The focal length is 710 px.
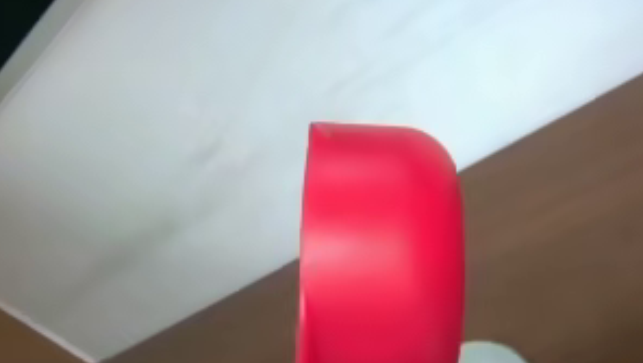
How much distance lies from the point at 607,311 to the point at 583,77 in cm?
24.5

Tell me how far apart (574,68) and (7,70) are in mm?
597

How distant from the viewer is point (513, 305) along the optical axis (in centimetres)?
52.4

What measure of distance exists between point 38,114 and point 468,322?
54.0cm

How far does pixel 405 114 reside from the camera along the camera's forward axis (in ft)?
2.262

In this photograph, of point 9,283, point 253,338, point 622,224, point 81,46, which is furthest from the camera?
point 9,283

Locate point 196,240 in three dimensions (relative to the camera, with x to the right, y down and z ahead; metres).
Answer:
(-0.156, 0.074, 0.878)

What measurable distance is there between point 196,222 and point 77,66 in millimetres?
230

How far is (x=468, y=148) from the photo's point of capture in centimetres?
69.8

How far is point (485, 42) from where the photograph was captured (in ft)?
2.046

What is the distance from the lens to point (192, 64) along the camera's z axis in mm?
709

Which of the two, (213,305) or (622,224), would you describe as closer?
(622,224)

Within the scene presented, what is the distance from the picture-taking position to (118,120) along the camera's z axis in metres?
0.781

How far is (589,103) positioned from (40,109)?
1.902 ft

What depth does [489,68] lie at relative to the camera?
2.094 feet

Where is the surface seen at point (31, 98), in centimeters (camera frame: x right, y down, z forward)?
(-32.5, -9.2, 79.1)

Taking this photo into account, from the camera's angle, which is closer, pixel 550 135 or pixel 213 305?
pixel 550 135

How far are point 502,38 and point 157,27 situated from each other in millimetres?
325

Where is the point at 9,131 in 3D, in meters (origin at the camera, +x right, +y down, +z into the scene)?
(-0.369, -0.059, 0.832)

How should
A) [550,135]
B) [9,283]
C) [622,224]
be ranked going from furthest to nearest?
[9,283] > [550,135] > [622,224]

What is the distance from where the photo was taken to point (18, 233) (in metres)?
0.959

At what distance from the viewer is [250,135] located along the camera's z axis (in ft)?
2.463

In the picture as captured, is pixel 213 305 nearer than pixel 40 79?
No
